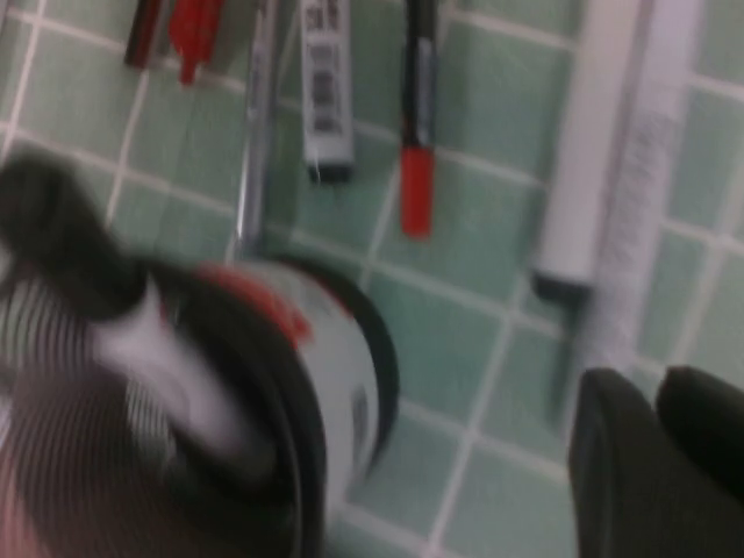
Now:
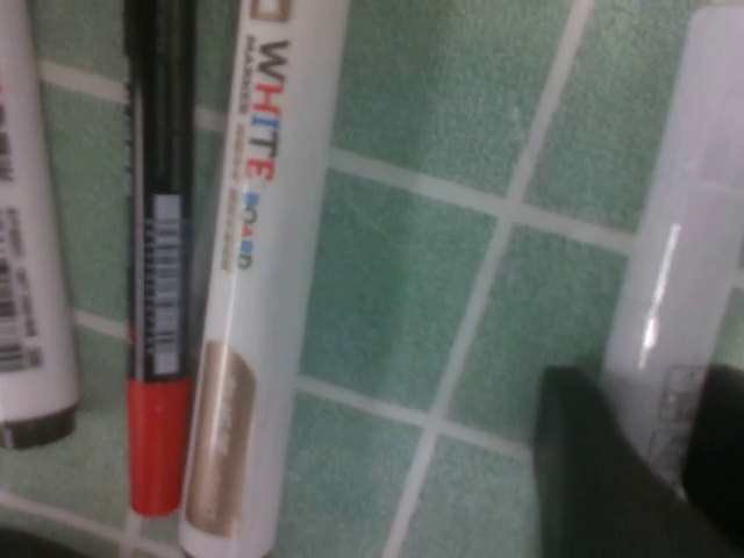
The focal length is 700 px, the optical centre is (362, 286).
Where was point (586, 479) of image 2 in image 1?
on the gripper
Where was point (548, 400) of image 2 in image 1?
on the gripper
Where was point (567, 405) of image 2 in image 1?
on the gripper
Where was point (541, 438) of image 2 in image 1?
on the gripper
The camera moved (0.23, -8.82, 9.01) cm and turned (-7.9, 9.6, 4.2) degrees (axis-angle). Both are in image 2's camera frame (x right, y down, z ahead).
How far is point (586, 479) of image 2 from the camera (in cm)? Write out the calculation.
Match in image 1: it moves with the camera, so can't triangulate
Estimated depth ≈ 7.9 cm
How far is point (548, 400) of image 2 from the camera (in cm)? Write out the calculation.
Match in image 1: it moves with the camera, so can't triangulate
Estimated depth ≈ 10.4 cm
